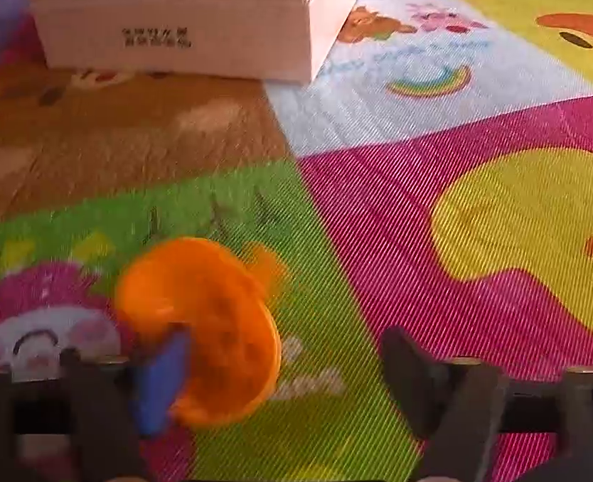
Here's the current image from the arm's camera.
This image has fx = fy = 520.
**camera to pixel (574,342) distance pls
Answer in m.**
Maybe 0.172 m.

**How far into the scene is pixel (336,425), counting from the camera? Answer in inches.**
6.2 in, roughly.

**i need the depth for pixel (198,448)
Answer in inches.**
Roughly 6.0 in.

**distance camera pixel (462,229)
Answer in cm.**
Somewhere near 21.4 cm.

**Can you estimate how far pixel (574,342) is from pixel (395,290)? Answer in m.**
About 0.071 m, straight-line.

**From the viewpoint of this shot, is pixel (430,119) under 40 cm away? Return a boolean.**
True

